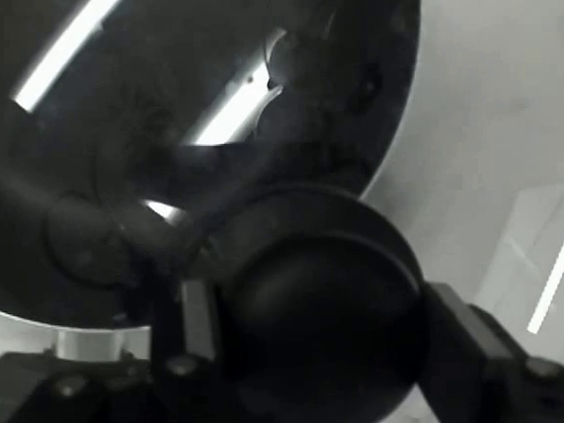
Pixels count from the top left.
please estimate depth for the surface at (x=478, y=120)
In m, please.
0.416 meters
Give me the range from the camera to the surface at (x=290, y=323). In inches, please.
6.4 inches
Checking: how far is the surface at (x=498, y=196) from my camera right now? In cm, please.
42.6 centimeters
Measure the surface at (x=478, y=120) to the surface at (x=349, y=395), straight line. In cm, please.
28.0 centimeters
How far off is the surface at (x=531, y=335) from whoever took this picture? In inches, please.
17.6 inches
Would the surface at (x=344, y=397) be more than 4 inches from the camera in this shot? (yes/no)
Yes
